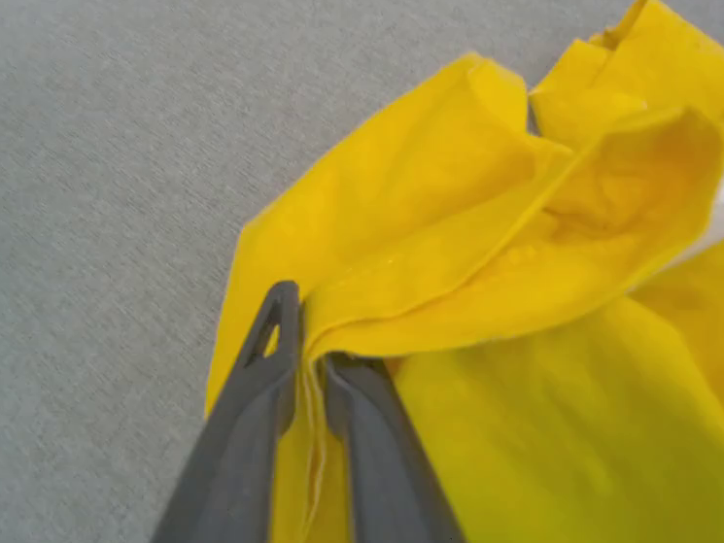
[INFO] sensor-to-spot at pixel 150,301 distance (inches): 6.8
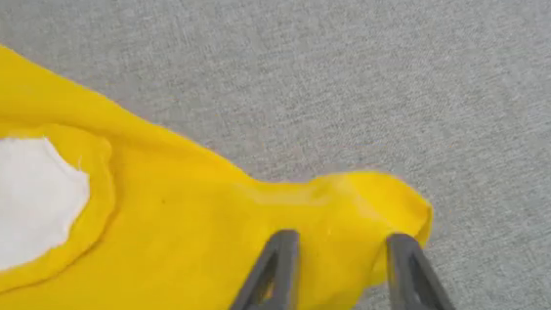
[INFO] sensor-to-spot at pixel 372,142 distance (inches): 6.6
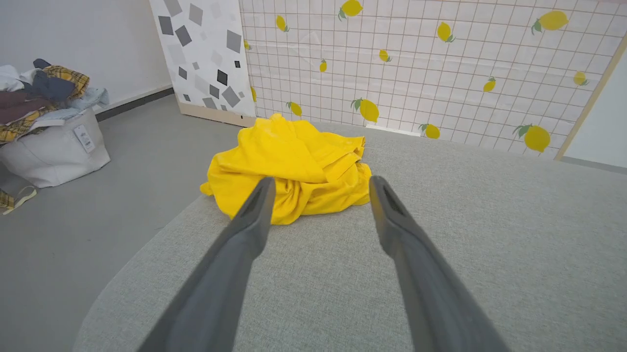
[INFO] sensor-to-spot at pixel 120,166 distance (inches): 41.3
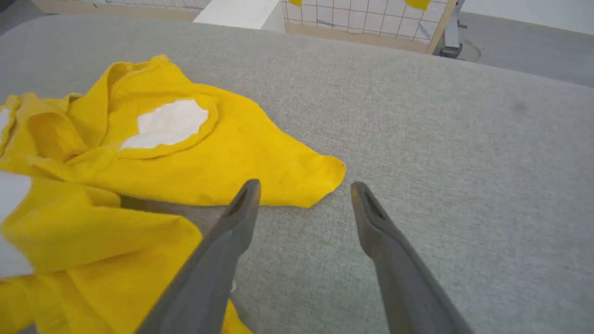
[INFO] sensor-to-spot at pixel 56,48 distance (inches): 10.7
